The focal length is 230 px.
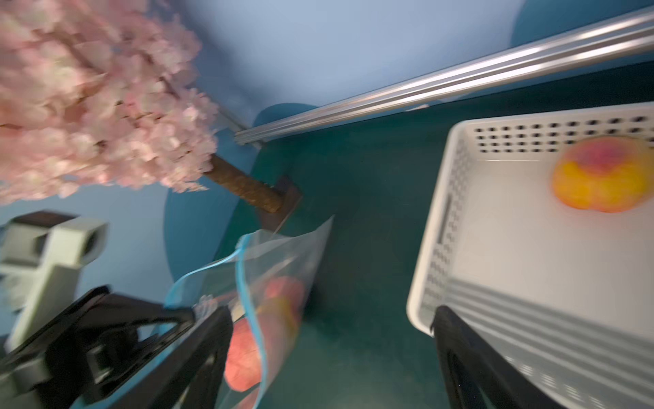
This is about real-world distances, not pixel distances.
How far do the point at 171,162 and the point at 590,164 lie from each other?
1.916ft

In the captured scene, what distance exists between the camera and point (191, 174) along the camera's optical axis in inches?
18.20

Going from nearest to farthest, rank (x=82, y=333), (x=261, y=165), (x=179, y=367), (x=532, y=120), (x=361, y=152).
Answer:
(x=179, y=367) → (x=82, y=333) → (x=532, y=120) → (x=361, y=152) → (x=261, y=165)

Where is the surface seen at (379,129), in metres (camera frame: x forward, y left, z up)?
(0.531, -0.121, 0.137)

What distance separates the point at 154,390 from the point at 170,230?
806 mm

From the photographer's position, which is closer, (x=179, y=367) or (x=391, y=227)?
(x=179, y=367)

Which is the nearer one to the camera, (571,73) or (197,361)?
(197,361)

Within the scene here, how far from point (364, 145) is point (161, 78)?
0.411 m

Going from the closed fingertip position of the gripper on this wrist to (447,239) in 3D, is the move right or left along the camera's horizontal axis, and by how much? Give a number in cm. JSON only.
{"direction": "right", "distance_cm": 15.6}

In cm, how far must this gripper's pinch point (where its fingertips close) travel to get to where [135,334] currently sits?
21.3

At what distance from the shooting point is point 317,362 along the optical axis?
0.390 meters

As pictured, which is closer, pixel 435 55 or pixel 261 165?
pixel 435 55

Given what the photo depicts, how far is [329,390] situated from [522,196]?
0.386 meters

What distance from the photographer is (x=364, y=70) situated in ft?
1.536

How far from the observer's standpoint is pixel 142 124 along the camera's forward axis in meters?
0.389

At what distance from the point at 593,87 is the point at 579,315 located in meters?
0.278

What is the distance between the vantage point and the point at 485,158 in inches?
13.63

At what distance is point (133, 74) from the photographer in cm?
36.5

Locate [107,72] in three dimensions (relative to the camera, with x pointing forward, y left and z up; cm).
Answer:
(33.6, 32.4, 16.4)

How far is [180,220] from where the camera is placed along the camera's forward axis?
0.744 m

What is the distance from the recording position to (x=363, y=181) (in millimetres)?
493

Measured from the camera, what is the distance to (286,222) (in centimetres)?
60.2

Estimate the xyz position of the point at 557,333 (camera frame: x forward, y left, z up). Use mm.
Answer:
(239, -240, -138)

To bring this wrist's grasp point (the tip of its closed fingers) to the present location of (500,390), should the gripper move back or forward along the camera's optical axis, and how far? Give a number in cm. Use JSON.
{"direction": "back", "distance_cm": 3.9}

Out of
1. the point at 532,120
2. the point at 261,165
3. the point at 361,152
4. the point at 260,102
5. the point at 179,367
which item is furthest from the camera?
the point at 261,165

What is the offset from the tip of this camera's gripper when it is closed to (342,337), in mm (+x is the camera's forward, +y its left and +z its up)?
(286, -24, -174)

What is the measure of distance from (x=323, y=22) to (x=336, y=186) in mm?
301
